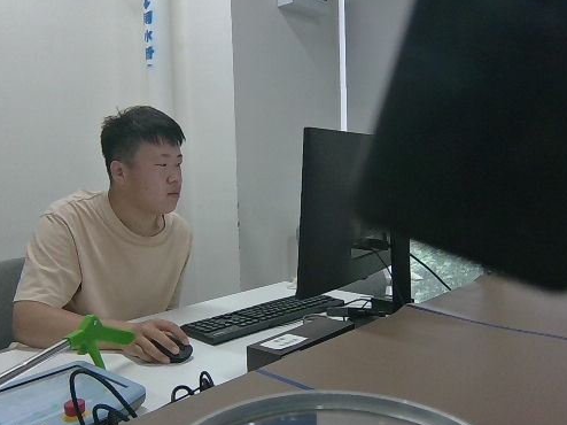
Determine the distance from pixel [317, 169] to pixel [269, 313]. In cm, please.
48.5 cm
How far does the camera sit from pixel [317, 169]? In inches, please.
38.3 in
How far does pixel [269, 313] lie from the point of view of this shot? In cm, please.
131.7 cm
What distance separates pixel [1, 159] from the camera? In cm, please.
225.8 cm
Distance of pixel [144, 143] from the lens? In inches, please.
50.4 in
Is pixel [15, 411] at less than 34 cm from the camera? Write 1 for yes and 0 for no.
0
